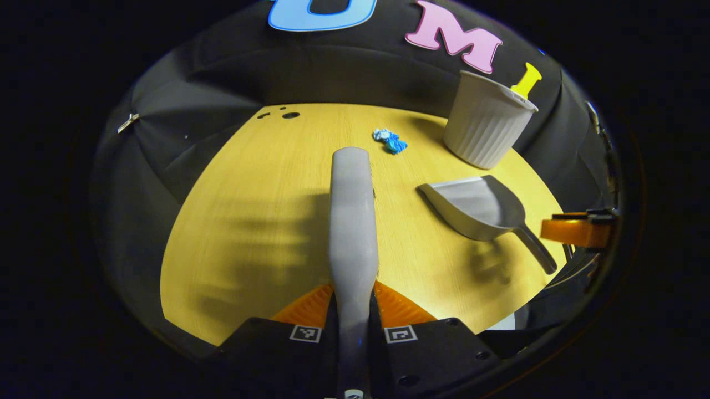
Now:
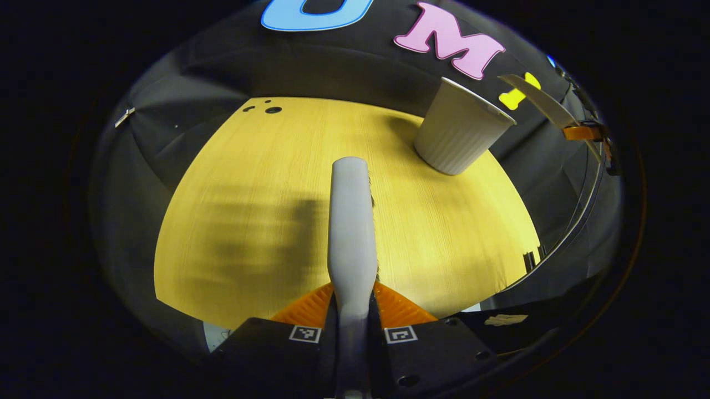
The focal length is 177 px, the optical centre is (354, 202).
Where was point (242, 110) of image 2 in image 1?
[256, 117]
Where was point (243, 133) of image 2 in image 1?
[258, 136]
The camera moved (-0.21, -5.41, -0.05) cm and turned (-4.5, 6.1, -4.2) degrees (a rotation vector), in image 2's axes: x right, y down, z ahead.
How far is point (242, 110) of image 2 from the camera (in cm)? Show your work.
Match in image 1: (256, 117)
Lens distortion: too large to triangulate
Depth by eye ≈ 40.8 cm
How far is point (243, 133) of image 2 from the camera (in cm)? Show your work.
Match in image 1: (258, 136)
Lens distortion: too large to triangulate
Depth by eye ≈ 34.0 cm
